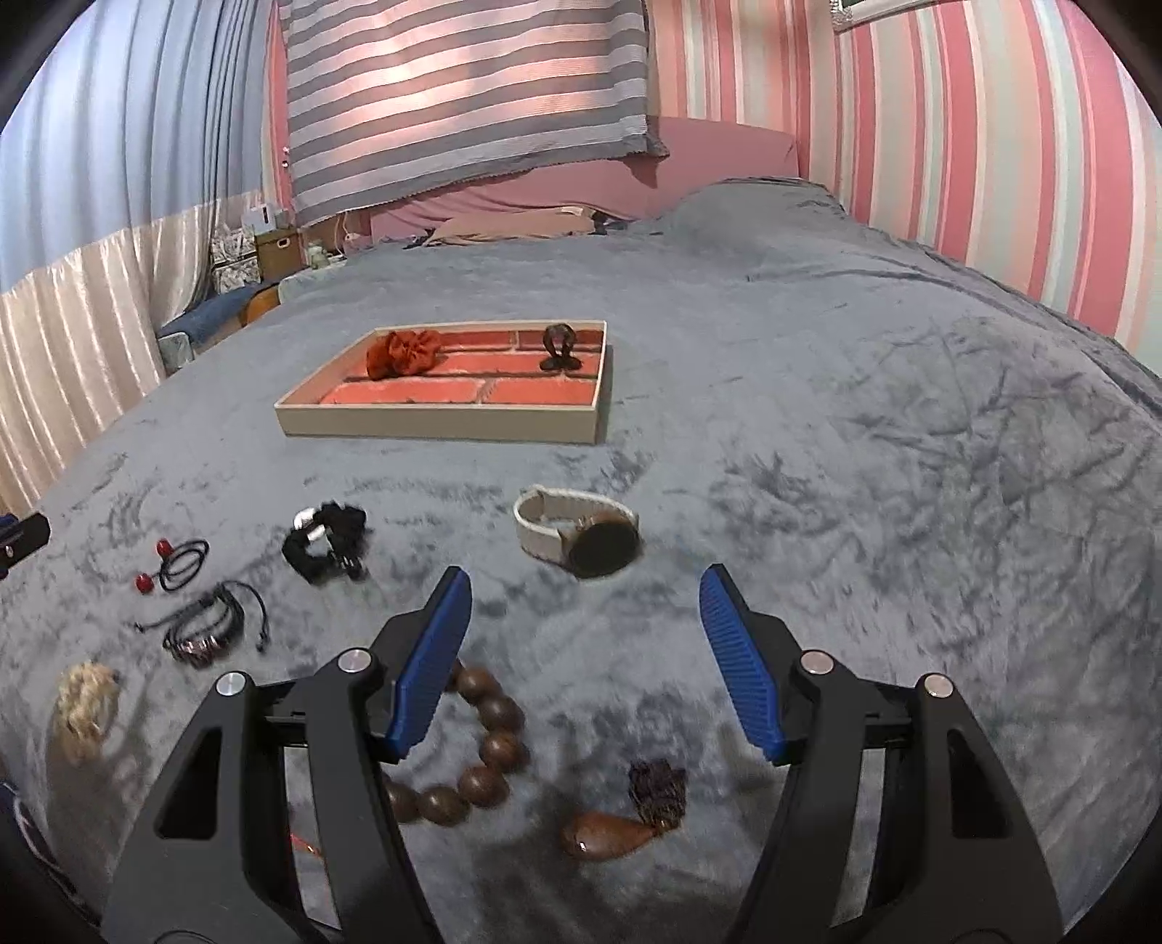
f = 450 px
Applying a synthetic depth-of-field filter focused right near the lens, which would lose more detail, the white-strapped watch or the wooden pendant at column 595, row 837? Return JSON.
Answer: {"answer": "the white-strapped watch"}
Suppose a lens blur is added that grows stronger with distance from the camera. Which of the white-strapped watch or the wooden pendant would be more blurred? Return JSON.
Answer: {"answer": "the white-strapped watch"}
